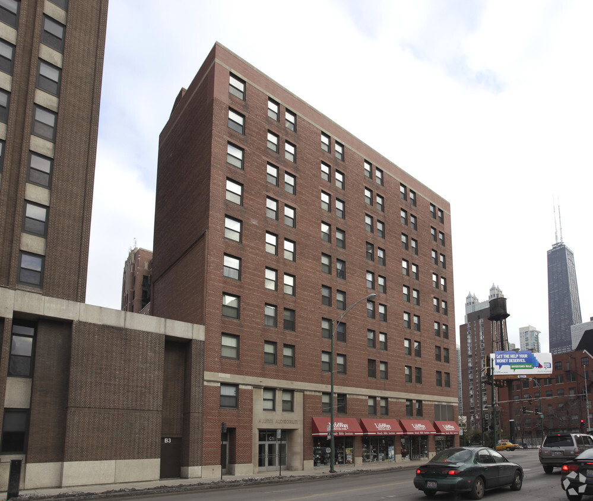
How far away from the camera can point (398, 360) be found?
160 feet

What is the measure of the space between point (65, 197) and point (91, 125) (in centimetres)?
483

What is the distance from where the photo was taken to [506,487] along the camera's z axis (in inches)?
752

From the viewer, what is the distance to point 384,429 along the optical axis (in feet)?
145

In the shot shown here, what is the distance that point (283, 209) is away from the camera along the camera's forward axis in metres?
40.1

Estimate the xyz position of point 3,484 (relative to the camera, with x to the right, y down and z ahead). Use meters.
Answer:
(-12.69, 10.11, 23.47)

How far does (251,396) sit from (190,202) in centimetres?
1411

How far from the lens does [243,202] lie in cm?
3722

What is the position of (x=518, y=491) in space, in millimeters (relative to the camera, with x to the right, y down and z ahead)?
(7287, 7921, 17797)

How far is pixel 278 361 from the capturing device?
36.8 meters

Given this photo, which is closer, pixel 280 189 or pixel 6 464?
pixel 6 464

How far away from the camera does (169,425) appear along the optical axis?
30812 millimetres

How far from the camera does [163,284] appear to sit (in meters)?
41.8

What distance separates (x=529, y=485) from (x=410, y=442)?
3004 centimetres

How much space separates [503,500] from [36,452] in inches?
801

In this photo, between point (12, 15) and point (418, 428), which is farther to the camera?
point (418, 428)

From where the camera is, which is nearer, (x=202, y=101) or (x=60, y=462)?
(x=60, y=462)

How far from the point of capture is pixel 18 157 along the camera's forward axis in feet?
89.9

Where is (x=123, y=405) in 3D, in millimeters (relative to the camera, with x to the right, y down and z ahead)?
(-8881, 7950, 27875)

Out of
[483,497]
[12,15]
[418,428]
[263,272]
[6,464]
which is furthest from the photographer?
[418,428]

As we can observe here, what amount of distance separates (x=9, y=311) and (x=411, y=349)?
3623 centimetres

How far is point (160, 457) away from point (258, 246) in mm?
14703

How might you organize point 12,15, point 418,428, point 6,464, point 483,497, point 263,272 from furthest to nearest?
1. point 418,428
2. point 263,272
3. point 12,15
4. point 6,464
5. point 483,497
